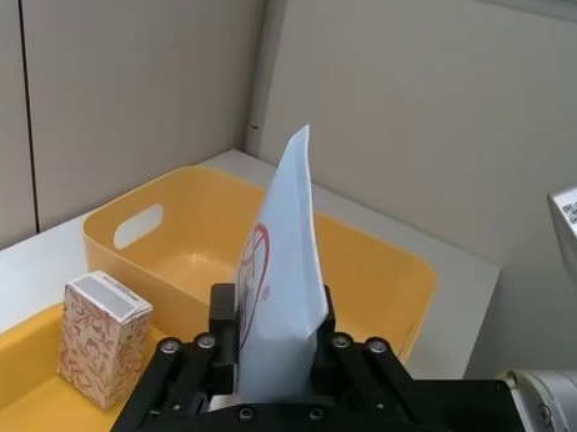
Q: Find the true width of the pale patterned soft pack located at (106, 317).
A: 6.9 centimetres
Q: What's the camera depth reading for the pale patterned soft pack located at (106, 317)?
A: 37.1 centimetres
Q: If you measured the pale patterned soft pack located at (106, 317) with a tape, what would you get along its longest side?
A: 10.8 centimetres
